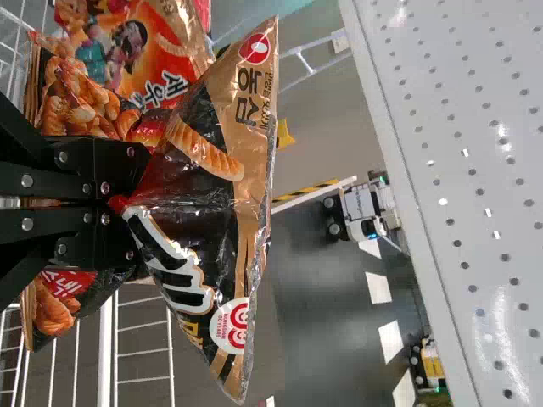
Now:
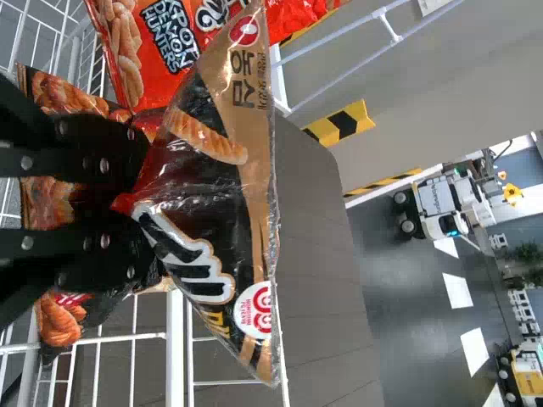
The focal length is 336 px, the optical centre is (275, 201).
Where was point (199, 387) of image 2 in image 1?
[123, 356]
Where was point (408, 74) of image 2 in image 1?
[322, 101]
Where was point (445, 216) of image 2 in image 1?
[367, 220]
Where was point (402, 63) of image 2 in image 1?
[318, 91]
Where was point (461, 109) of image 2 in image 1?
[365, 133]
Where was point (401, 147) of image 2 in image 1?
[319, 161]
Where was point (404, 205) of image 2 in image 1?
[332, 209]
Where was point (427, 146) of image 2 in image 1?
[341, 161]
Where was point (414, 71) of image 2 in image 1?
[326, 99]
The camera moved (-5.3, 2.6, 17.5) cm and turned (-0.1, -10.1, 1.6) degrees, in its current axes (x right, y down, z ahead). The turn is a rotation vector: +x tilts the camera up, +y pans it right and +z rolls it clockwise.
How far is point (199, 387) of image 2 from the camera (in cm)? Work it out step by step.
Same point in image 1: (123, 356)
Lens distortion: small
Corrected for the turn = (123, 356) rotated by (0.1, 10.1, -1.6) degrees = (194, 349)
Parallax in y = 349 - 387 = -38 px
Pixels from centre = 349 - 201 = 148 px
Depth = (focal length * move down - pixels from centre * move ahead) / parallax = (336 * 2.6 - 148 * 17.5) / (-38) = (873.6 - 2590) / (-38) = -1716.4 / (-38) = 45.2 cm
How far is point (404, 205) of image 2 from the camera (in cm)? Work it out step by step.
Same point in image 1: (332, 209)
Lens distortion: small
Corrected for the turn = (332, 209) rotated by (0.1, 10.1, -1.6) degrees = (396, 206)
Parallax in x = 396 - 404 = -8 px, too small to triangulate
Depth ~ 415.5 cm
